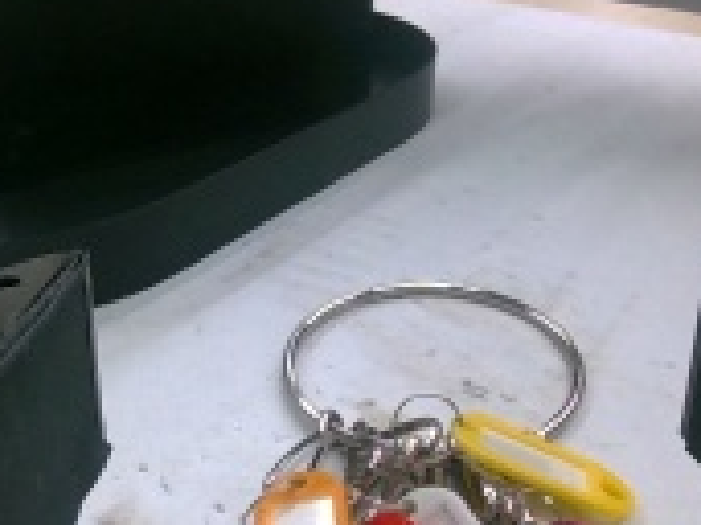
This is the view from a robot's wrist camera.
(1) When you look at this photo, can you tell me which of the two, the spot at pixel (539,449) or the spot at pixel (649,84), is positioned farther away from the camera that took it?
Solution: The spot at pixel (649,84).
(2) The spot at pixel (289,223) and the spot at pixel (141,502): which is further from the camera?
Solution: The spot at pixel (289,223).
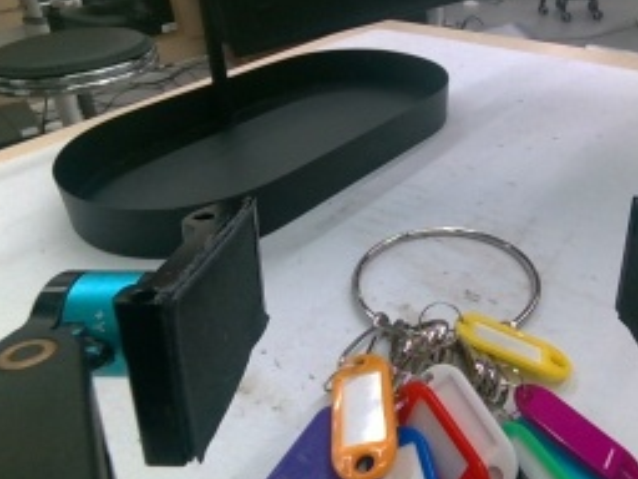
(3) When you look at this photo, can you tell me which of the two, the spot at pixel (427,33) or the spot at pixel (28,395), is positioned farther away from the camera that took it?
Solution: The spot at pixel (427,33).
(4) The spot at pixel (322,328) and the spot at pixel (549,420): which is further from the camera?
Solution: The spot at pixel (322,328).
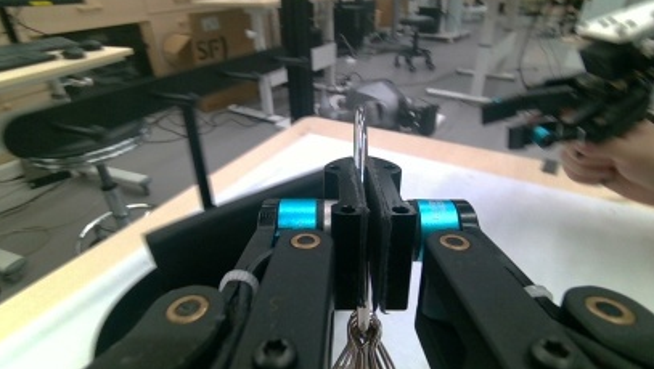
(5) When you look at this photo, can you tell me which of the two, the spot at pixel (323,87) or the spot at pixel (106,50), is positioned farther away from the camera that took it?
Solution: The spot at pixel (323,87).
(6) The spot at pixel (272,82) and the spot at pixel (487,196): which is further from the camera?
Solution: The spot at pixel (272,82).
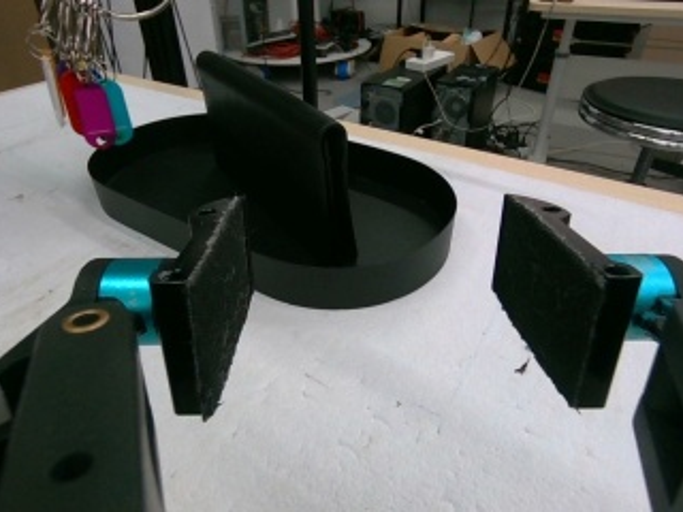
(7) When you look at this photo, can you tell me which of the two, the spot at pixel (94,109) or the spot at pixel (355,404), is positioned farther away from the camera that took it?
Solution: The spot at pixel (94,109).
(8) The spot at pixel (331,195) and the spot at pixel (380,252): which is further from the camera?
Solution: The spot at pixel (380,252).
